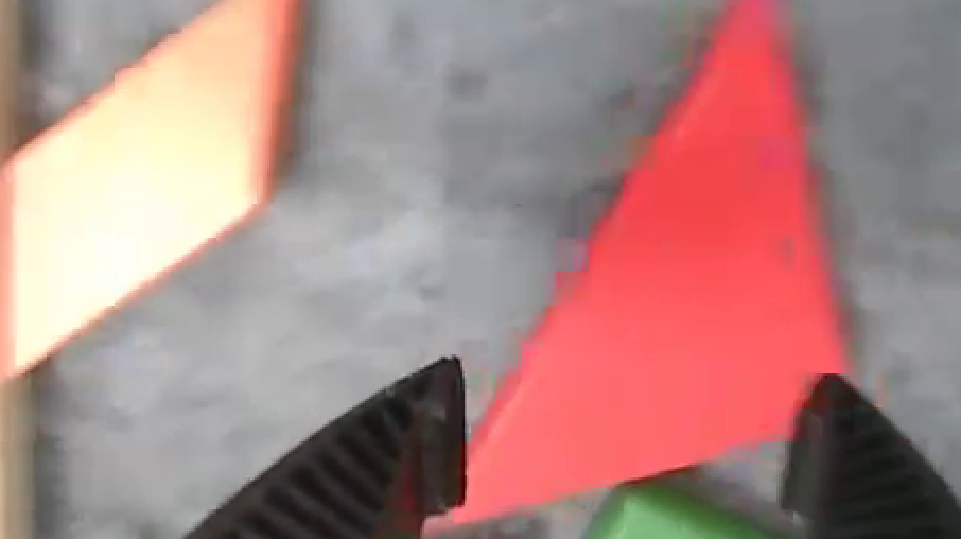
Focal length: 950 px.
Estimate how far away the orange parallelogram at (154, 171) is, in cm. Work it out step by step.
Actual span ≈ 2.5 cm
Endpoints: (98, 94), (206, 243)
Apparent span = √((206 - 98)² + (243 - 94)²) = 184 px
Depth = focal length × actual span / apparent span = 950 × 2.5 / 184 = 12.9 cm
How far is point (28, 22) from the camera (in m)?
0.138
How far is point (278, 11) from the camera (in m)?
0.130
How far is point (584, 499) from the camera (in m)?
0.162
